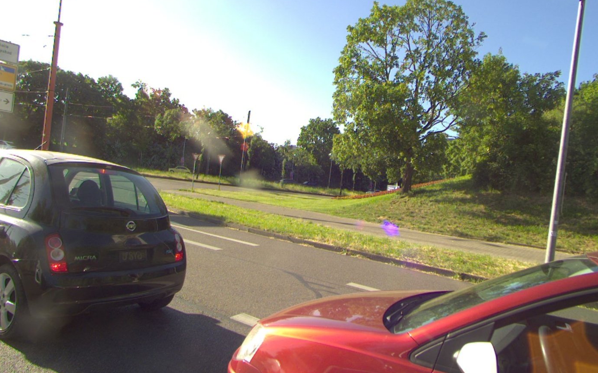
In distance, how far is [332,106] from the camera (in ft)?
73.4

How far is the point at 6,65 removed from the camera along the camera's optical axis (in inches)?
814

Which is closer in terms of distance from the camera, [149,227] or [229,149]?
[149,227]

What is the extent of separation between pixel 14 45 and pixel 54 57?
9.34 metres

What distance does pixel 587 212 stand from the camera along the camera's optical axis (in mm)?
17181

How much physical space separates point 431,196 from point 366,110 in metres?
6.33

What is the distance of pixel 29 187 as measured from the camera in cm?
417

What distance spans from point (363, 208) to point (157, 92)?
64.6 m

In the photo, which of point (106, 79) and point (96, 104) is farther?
point (106, 79)

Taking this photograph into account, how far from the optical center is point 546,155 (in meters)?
19.8

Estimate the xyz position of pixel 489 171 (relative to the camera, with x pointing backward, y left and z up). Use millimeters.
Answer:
(-21756, -9743, 741)

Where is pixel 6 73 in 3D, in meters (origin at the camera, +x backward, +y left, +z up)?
(-20.65, 14.20, 5.27)

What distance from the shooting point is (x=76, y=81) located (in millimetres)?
65182

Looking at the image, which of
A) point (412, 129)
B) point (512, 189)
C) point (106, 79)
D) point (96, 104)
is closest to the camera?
point (512, 189)

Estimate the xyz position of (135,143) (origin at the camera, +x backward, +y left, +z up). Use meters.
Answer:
(-73.48, 28.16, 7.08)

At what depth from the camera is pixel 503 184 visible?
824 inches

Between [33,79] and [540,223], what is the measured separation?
68055 millimetres

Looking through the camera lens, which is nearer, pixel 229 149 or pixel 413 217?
pixel 413 217

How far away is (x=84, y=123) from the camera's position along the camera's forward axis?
6348 cm

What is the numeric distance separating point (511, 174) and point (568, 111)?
39.9ft

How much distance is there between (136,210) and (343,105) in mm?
18644

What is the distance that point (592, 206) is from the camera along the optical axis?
17.6 metres

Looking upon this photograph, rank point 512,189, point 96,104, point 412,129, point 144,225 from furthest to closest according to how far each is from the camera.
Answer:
point 96,104 > point 412,129 > point 512,189 > point 144,225
